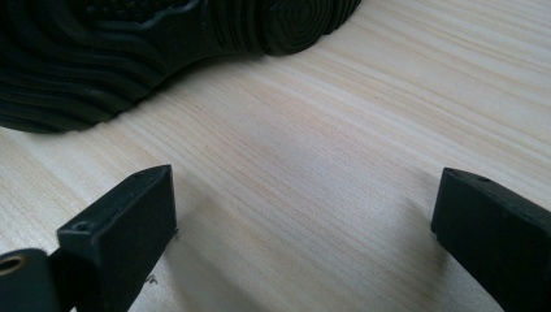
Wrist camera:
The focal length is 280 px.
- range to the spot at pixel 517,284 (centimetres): 6.2
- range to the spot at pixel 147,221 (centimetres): 6.8
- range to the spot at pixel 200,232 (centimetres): 10.0
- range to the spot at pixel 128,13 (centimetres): 9.2
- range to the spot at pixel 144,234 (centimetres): 6.7
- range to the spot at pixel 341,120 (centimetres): 12.0
